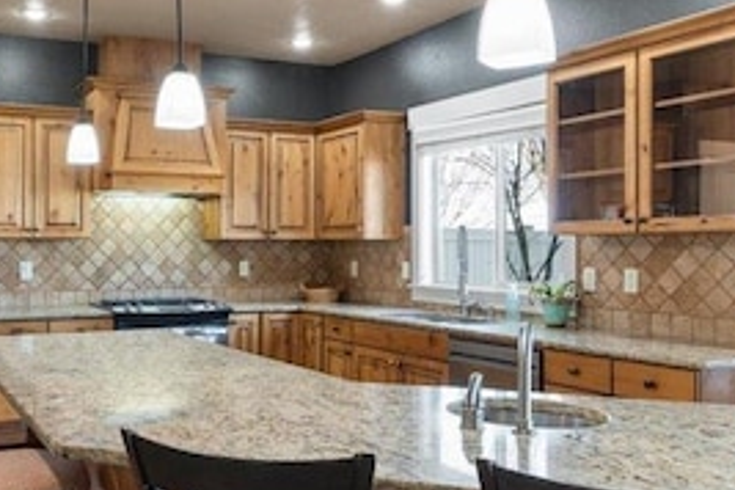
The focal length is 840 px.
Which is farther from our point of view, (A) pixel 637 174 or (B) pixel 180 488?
(A) pixel 637 174

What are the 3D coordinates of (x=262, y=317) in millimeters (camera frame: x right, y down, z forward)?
(-755, 511, 5812)

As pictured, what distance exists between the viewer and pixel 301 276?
666cm

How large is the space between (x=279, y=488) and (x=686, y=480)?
772 mm

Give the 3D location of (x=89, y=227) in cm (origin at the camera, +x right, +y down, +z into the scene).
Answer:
(-189, -12, 541)

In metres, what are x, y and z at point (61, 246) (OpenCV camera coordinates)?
(-2.14, 0.01, 5.55)

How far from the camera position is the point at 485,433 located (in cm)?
195

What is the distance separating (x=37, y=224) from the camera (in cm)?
517

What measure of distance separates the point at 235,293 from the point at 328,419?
441cm

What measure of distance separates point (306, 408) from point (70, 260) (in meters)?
3.96

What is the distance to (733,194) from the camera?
12.1ft

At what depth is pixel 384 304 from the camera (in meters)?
6.15

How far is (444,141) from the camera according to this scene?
5.66 m

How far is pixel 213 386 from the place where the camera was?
2.39m

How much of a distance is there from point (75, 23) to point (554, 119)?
297cm

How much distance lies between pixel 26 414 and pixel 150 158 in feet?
12.1

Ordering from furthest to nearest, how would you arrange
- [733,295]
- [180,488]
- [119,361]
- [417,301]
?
1. [417,301]
2. [733,295]
3. [119,361]
4. [180,488]

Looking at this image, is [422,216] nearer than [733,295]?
No

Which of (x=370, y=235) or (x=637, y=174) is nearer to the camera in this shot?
(x=637, y=174)

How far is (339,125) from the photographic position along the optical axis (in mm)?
6125

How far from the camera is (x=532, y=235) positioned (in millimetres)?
5139

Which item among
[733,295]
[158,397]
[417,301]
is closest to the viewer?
[158,397]

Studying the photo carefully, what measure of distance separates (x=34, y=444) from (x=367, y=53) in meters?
4.32
